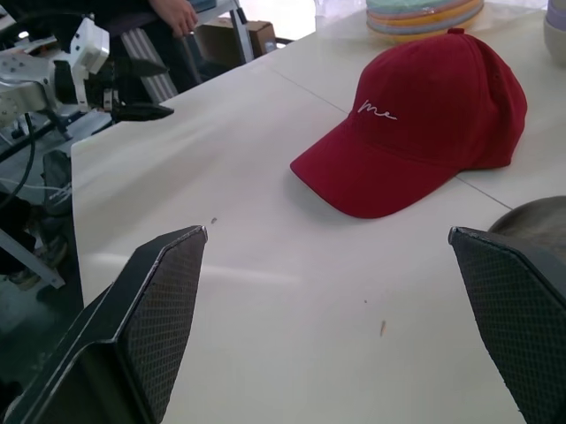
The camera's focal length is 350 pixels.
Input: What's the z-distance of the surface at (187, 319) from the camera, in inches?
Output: ~3 in
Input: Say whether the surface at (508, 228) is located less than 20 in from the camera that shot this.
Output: Yep
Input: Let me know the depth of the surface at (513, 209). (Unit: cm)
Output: ~30 cm
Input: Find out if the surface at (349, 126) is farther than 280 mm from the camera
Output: Yep
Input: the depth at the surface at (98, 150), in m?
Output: ~0.60 m
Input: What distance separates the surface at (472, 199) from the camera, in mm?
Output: ~337 mm
